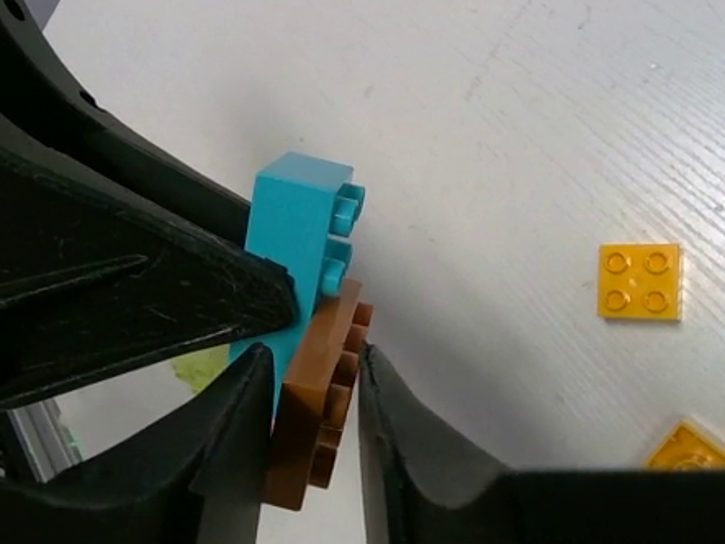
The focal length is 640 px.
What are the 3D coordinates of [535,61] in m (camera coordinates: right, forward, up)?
(0.087, 0.326, 0.105)

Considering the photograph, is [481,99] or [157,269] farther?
[481,99]

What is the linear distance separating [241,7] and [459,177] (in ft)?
0.687

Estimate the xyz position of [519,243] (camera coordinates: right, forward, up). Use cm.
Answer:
(7.8, 32.1, 1.4)

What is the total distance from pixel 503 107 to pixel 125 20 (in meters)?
0.330

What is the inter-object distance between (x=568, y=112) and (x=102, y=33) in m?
0.388

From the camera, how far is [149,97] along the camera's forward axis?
477mm

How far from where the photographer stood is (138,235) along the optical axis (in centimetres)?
14.5

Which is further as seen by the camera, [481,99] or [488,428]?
[481,99]

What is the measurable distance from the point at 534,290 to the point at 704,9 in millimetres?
145

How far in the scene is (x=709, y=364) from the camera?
0.273 meters

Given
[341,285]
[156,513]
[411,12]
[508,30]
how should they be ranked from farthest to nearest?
[411,12] > [508,30] > [341,285] > [156,513]

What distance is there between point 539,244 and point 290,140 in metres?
0.172

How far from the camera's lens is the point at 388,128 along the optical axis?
0.366 metres

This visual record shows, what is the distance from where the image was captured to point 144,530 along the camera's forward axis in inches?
2.11

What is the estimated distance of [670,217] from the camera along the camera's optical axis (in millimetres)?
287

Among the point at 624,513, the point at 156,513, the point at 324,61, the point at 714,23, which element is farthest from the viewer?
the point at 324,61

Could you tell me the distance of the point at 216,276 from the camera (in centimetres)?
14.9

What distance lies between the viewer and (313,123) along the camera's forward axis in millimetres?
395

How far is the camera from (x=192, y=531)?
71 mm

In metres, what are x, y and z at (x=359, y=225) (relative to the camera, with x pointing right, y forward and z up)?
(-0.002, 0.370, 0.027)

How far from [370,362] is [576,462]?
0.666 ft

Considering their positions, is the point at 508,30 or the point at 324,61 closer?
the point at 508,30
